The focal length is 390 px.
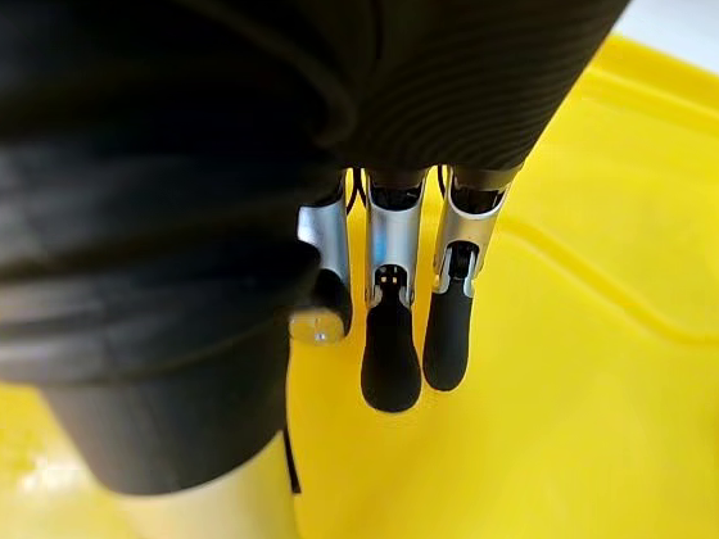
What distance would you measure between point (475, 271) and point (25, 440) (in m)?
0.166

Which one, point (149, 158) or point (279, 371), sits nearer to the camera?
point (149, 158)

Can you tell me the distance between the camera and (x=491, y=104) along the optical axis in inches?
2.74

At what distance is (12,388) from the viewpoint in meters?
0.136

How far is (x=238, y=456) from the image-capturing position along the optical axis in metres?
0.061

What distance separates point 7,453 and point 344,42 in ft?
0.549

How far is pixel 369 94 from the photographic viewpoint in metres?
0.064

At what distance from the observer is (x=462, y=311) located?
13.8 cm

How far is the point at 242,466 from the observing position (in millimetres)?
62

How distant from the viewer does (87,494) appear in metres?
0.127

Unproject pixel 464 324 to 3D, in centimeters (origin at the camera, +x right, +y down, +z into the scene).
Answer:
(3.8, 2.0, 13.9)

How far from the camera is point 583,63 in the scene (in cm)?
6.5

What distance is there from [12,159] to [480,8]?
2.19 inches

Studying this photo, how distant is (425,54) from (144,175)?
0.041 meters

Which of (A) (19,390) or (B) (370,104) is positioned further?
(A) (19,390)

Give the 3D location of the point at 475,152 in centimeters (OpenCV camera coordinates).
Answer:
(2.4, -2.5, 8.4)

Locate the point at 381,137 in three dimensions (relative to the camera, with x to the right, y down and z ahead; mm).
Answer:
(4, -25, 76)

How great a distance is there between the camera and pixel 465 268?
13.4 centimetres

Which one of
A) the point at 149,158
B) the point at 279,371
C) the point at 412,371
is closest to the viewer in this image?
the point at 149,158

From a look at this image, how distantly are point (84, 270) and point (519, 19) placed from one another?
6.3cm

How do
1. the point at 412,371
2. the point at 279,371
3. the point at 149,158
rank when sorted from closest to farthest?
the point at 149,158
the point at 279,371
the point at 412,371

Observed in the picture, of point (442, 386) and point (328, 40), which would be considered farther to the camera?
point (442, 386)
